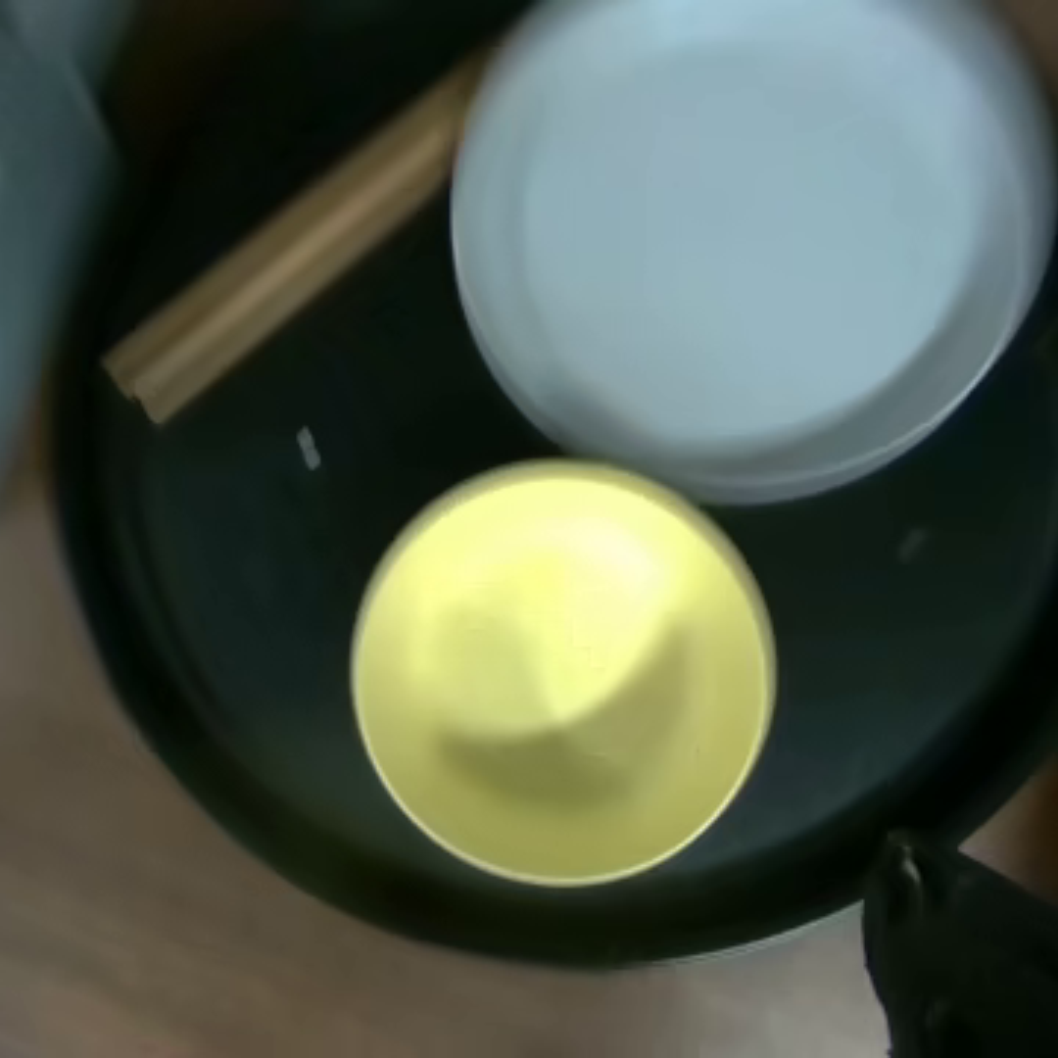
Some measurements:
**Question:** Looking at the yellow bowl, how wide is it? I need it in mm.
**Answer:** 122 mm

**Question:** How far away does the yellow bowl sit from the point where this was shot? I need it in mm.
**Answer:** 306 mm

